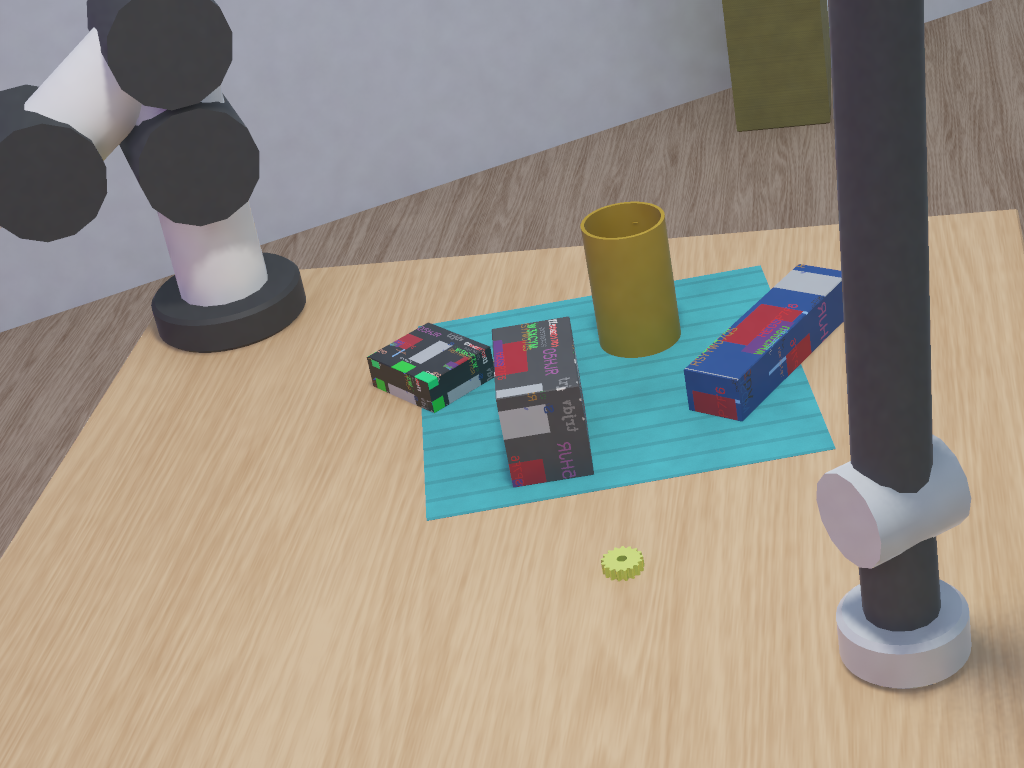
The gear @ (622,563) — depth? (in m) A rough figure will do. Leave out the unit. 1.3
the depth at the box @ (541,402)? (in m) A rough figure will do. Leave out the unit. 1.4
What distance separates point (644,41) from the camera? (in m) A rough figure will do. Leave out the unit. 4.2
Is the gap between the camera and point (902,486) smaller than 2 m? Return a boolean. true
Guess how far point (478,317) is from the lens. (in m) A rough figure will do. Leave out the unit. 1.7
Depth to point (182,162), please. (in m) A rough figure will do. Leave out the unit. 1.7
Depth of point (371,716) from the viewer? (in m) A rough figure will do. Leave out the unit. 1.3
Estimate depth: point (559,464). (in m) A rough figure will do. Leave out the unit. 1.5
